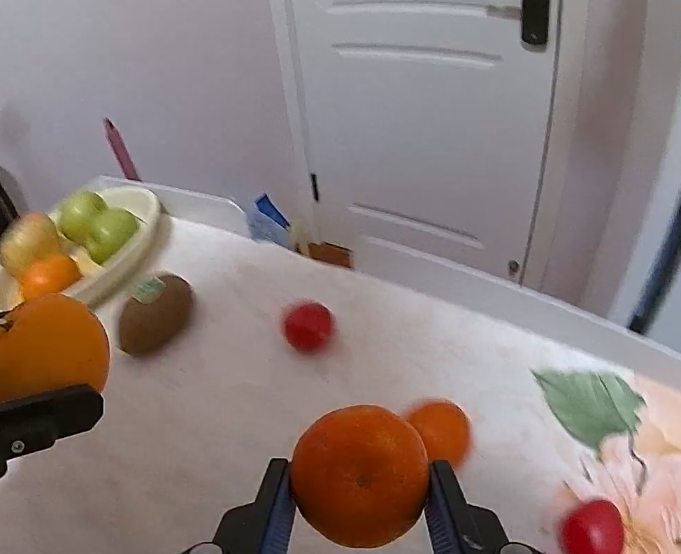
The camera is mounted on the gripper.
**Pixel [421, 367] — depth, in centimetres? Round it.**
approx. 24 cm

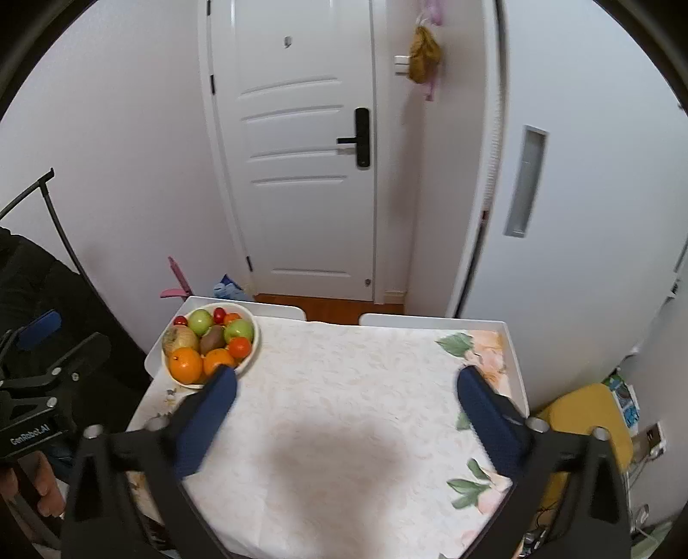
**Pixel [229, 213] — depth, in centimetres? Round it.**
approx. 130 cm

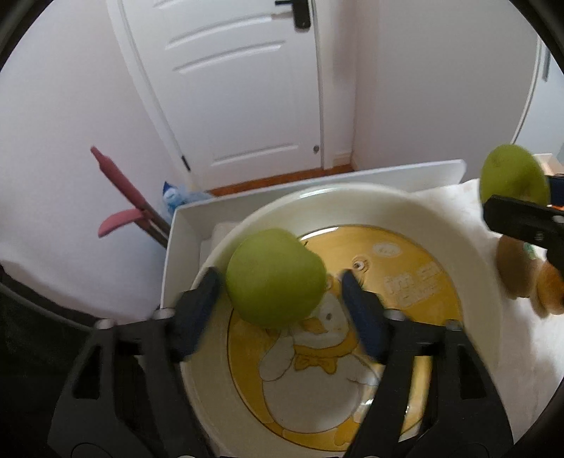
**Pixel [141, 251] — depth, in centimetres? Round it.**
approx. 67 cm

